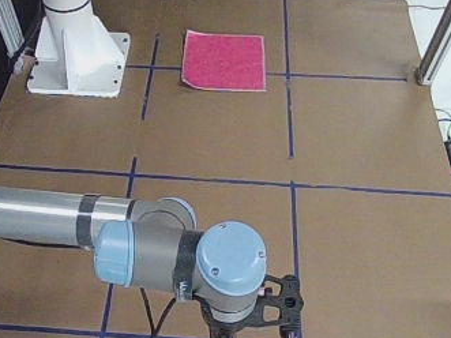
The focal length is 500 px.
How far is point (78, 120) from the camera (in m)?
1.356
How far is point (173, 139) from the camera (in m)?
1.319
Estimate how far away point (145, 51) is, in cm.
152.4
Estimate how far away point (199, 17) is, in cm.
162.4
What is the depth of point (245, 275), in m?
0.525
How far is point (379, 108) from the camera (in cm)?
139.1
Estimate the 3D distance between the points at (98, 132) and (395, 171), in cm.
77.1
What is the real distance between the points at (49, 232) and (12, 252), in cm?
47.8
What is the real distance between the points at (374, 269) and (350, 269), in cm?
5.1
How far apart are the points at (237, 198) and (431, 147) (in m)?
0.533
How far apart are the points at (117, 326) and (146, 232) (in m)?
0.523
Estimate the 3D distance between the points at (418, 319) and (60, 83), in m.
1.087
